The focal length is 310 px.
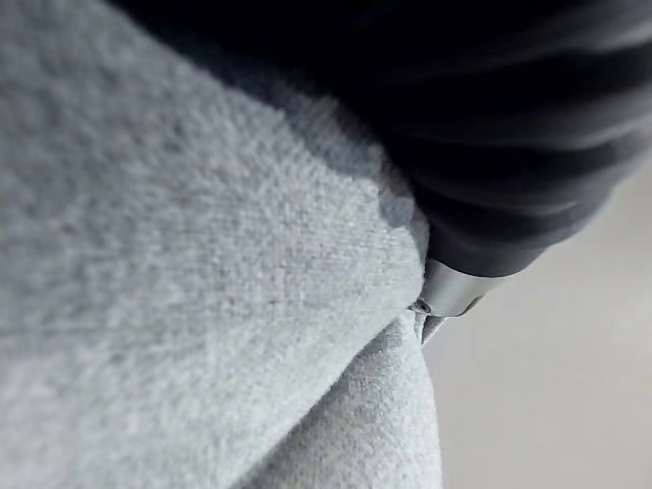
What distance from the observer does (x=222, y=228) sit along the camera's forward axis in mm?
51

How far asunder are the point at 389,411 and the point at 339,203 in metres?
0.051

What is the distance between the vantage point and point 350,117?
0.210 feet

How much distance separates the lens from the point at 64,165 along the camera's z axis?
0.038 metres

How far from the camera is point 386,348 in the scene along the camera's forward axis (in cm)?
8.6

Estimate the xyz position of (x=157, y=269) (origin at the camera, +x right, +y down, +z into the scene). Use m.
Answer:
(-0.026, 0.002, 0.045)

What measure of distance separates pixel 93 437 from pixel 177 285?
2.5 cm

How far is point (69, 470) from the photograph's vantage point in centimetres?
4.3

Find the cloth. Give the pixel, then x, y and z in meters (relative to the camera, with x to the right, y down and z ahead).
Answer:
[183,265], at (-0.023, 0.002, 0.047)

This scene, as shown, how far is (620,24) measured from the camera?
4.2 cm

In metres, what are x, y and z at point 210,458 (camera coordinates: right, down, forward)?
(-0.024, 0.040, 0.061)

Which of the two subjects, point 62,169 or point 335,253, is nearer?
point 62,169

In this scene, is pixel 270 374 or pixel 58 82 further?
pixel 270 374

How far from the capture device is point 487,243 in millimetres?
73

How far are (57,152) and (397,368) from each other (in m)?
0.080

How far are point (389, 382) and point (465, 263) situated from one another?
36mm

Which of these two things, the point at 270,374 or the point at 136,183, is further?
the point at 270,374

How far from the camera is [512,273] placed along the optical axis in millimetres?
83
